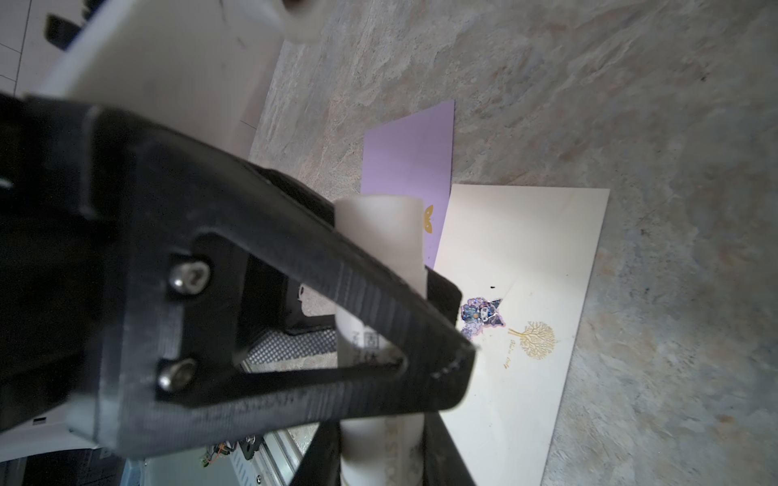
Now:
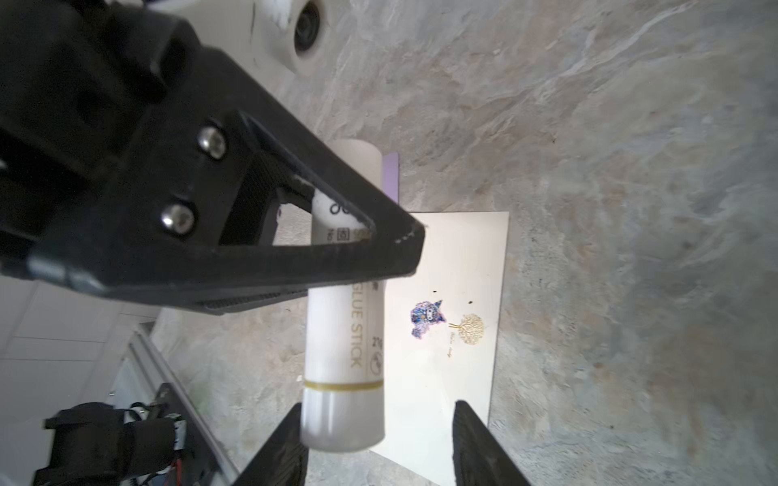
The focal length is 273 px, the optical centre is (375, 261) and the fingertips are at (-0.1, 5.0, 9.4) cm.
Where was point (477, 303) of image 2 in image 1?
[549, 310]
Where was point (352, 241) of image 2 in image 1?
[383, 363]
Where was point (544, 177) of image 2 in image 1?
[676, 137]
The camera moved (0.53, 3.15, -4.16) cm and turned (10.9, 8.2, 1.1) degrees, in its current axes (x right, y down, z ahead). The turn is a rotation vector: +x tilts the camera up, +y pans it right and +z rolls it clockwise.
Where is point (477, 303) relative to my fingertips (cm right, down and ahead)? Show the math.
In image 1: (549, 310)
Lens distortion: small
Without the rotation = (549, 310) rotated by (-10.9, -8.2, -1.1) degrees = (507, 357)
Shift in y = 357 - 303 = 54 px
Pixels from centre = 357 - 261 = 96 px
Depth = (focal length * move down - pixels from centre * move ahead) / shift = (273 * 3.15 - 96 * (-4.16)) / 54 = (859.95 - (-399.36)) / 54 = 1259.31 / 54 = 23.3 cm
Right of the camera: about 8.8 cm
Down from the camera: about 3.4 cm
Offset = (right, down, depth) - fingertips = (8.8, 3.4, 23.3) - (-0.1, 5.0, 9.4) = (8.9, -1.6, 13.9) cm
If I closed now, would that point be between the fingertips? no
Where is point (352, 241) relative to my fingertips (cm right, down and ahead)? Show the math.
In image 1: (383, 363)
Lens distortion: small
Without the rotation = (383, 363) rotated by (-10.9, -8.2, -1.1) degrees = (345, 429)
Shift in y = 429 - 241 = 188 px
Pixels from centre = 429 - 261 = 168 px
Depth = (focal length * move down - pixels from centre * move ahead) / shift = (273 * 3.15 - 168 * (-4.16)) / 188 = (859.95 - (-698.88)) / 188 = 1558.83 / 188 = 8.3 cm
Right of the camera = (x - centre x) * depth / focal length = (352 - 375) * 8.3 / 273 = -0.7 cm
Down from the camera = (y - centre y) * depth / focal length = (241 - 261) * 8.3 / 273 = -0.6 cm
Offset = (right, down, depth) - fingertips = (-0.7, -0.6, 8.3) - (-0.1, 5.0, 9.4) = (-0.6, -5.6, -1.1) cm
If I closed now, would that point be between the fingertips? no
